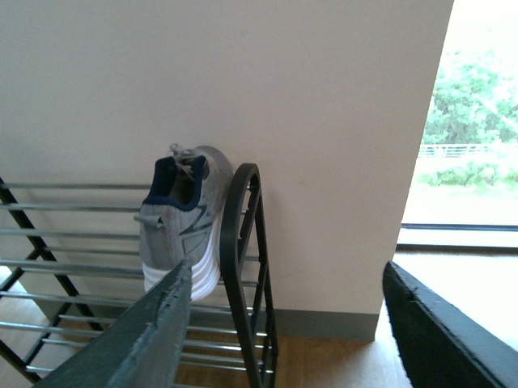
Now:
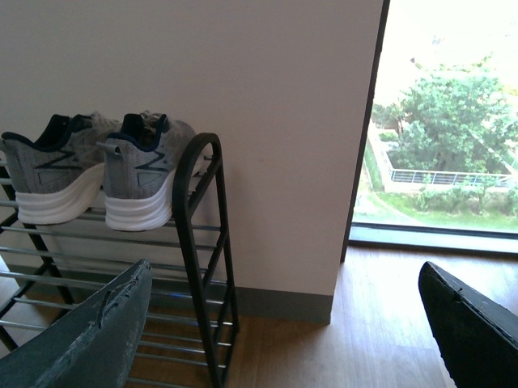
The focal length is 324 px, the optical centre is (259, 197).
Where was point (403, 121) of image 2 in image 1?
hidden
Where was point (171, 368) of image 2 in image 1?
out of view
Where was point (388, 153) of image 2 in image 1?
hidden
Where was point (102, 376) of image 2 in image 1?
on the gripper
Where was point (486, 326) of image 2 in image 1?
on the gripper
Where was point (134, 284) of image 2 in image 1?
on the gripper
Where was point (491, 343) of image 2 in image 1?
on the gripper
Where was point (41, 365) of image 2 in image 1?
on the gripper
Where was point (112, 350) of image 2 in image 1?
on the gripper
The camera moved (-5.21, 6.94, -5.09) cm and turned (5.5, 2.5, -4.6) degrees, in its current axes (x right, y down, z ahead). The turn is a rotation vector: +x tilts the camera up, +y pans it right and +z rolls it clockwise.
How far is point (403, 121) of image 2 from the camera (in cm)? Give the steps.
Match in image 1: hidden, so can't triangulate
Depth by eye ≈ 97.0 cm
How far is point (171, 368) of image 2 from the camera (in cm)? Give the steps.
Match in image 1: out of view, so can't triangulate
Depth by eye ≈ 76.9 cm
